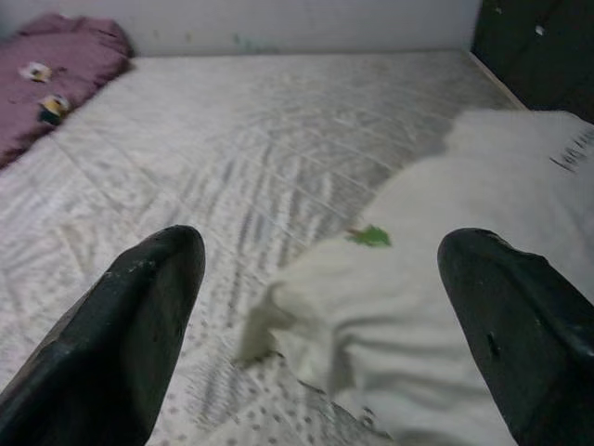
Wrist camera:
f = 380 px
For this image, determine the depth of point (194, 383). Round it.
About 43 centimeters from the camera.
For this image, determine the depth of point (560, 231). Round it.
About 38 centimeters from the camera.
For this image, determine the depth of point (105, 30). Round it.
About 133 centimeters from the camera.
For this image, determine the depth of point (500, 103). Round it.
About 99 centimeters from the camera.
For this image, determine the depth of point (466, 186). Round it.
About 43 centimeters from the camera.
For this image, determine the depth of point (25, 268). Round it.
About 59 centimeters from the camera.
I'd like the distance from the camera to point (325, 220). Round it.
It's about 65 centimeters away.
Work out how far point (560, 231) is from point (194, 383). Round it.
Straight line: 42 centimeters.
